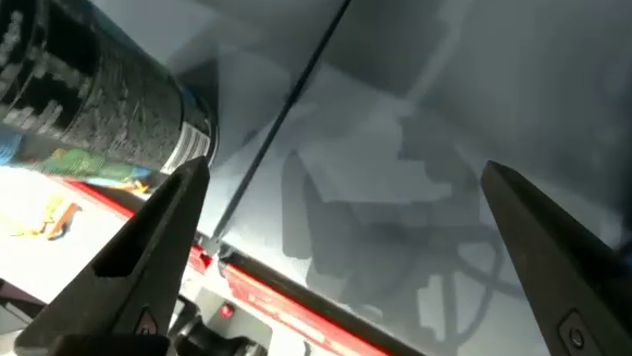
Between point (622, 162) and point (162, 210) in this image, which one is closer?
point (162, 210)

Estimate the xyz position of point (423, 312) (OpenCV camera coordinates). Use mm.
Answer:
(59, 73, 191)

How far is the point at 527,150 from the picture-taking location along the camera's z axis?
203 millimetres

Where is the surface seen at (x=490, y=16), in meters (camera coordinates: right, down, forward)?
(0.109, -0.101, 0.219)

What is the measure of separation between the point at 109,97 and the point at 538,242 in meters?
0.14

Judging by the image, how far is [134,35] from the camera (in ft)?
0.78

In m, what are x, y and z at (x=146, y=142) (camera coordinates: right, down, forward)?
(-0.074, -0.016, 0.157)

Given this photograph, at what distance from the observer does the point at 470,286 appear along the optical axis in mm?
192

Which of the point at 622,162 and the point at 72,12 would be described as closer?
the point at 72,12

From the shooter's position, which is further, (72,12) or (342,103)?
(342,103)

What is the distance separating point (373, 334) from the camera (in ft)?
0.62

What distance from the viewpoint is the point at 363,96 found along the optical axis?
21.5cm

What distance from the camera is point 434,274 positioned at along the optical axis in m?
0.19

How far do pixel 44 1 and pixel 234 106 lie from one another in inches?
4.66

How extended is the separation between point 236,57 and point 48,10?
0.415 ft

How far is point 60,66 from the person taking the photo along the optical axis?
0.357 feet

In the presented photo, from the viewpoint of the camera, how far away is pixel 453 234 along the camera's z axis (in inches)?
7.77

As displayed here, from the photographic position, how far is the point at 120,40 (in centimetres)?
14.1

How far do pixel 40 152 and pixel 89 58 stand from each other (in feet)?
0.12

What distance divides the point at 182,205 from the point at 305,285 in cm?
11.3

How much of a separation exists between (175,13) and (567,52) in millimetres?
249
